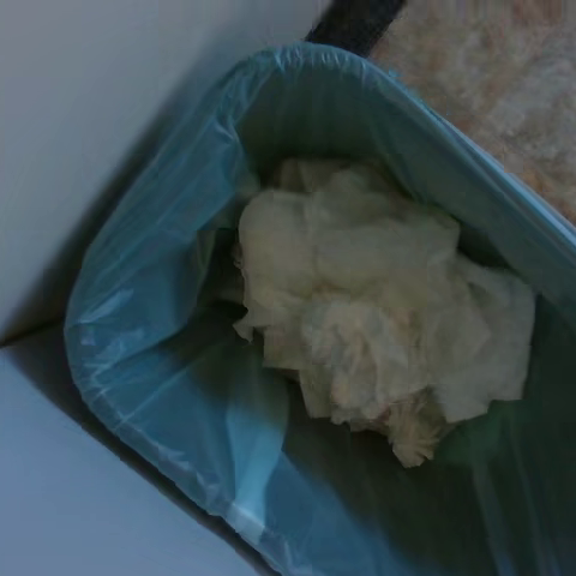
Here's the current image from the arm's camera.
<question>Teleop here, how wide is the tissue so I can set the jaws?</question>
<answer>26.7 cm</answer>
<question>What's the distance from my viewpoint to the trash bin?</question>
<answer>50.1 cm</answer>
<question>need distance the tissue at [360, 359] to the trash bin at [156, 359]</question>
<answer>17.8 cm</answer>
<question>Depth to the tissue, please.</question>
<answer>60.1 cm</answer>
